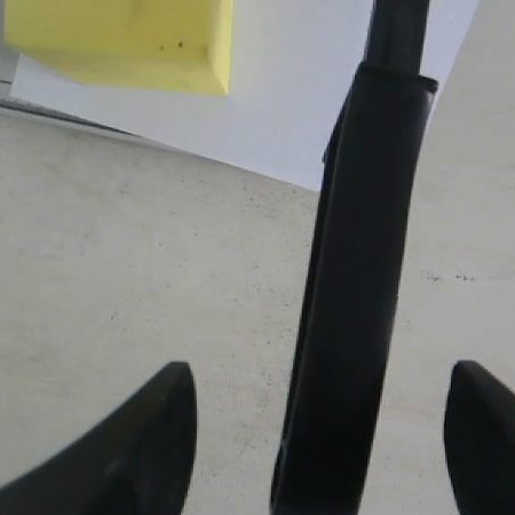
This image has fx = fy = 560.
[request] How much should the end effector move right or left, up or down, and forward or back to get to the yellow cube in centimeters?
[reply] left by 4.9 centimeters, up by 7.0 centimeters, forward by 8.2 centimeters
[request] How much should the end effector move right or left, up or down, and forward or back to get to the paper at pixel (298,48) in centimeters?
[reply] left by 0.9 centimeters, up by 6.8 centimeters, forward by 14.6 centimeters
